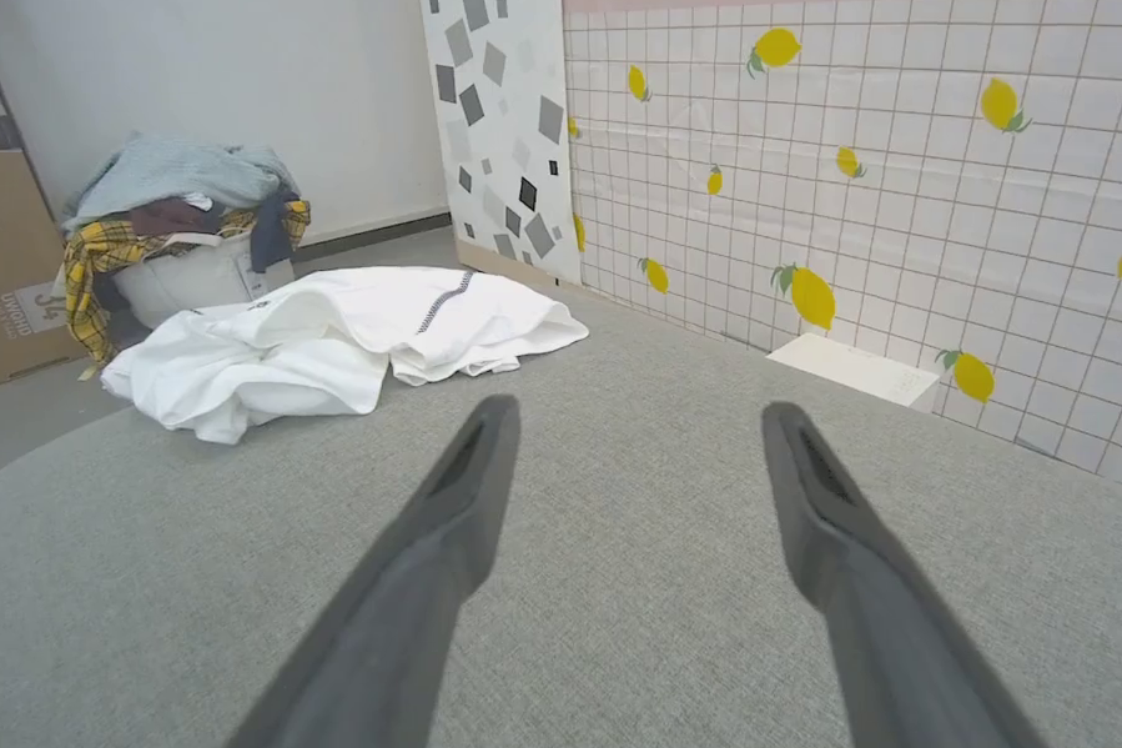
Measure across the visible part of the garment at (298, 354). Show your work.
Physical size ~ 27.2 cm
Edge pixels: (132, 403), (527, 288)
Apparent size = sqrt((527 - 132)**2 + (403 - 288)**2) = 411 px
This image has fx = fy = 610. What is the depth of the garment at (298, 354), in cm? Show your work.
Distance from the camera = focal length * physical size / apparent size = 610 * 27.2 / 411 = 40.4 cm
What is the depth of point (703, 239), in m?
1.10
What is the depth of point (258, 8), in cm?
154.6
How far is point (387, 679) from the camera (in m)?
0.07
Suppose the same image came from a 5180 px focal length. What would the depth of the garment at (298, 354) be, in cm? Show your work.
Distance from the camera = focal length * physical size / apparent size = 5180 * 27.2 / 411 = 342.8 cm
